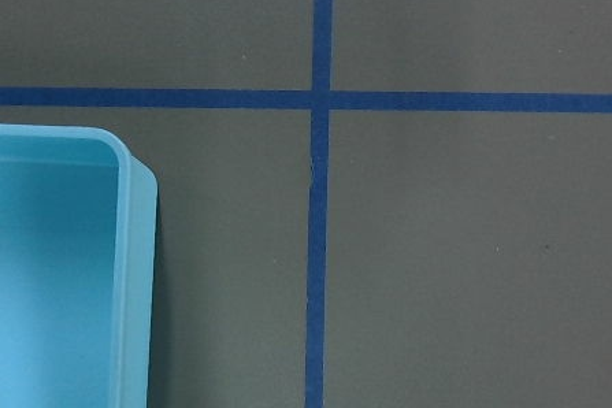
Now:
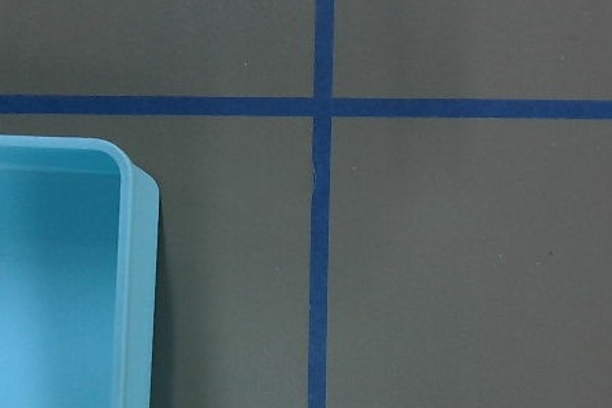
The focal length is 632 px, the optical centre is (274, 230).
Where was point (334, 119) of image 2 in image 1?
[332, 112]
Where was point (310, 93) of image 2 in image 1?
[308, 86]
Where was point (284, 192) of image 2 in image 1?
[281, 185]
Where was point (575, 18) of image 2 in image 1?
[573, 12]
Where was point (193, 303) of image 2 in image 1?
[191, 295]
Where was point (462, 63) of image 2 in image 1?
[460, 57]
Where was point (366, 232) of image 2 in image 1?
[363, 224]
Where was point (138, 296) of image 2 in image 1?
[136, 287]
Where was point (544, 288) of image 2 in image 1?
[540, 281]
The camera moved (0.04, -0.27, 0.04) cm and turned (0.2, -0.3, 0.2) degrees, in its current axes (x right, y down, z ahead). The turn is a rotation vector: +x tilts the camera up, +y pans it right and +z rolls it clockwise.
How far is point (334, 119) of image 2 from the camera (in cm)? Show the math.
Same point in image 1: (332, 112)
Lens distortion: small
Without the rotation = (332, 112) rotated by (-0.2, 0.3, -0.2) degrees = (335, 114)
Shift in y = 114 - 119 = -5 px, too small to triangulate
Estimated depth ≈ 35.1 cm
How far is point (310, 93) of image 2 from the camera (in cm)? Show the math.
Same point in image 1: (308, 86)
Lens distortion: small
Without the rotation = (308, 86) rotated by (-0.2, 0.3, -0.2) degrees = (311, 88)
Shift in y = 88 - 93 = -5 px, too small to triangulate
Estimated depth ≈ 35.1 cm
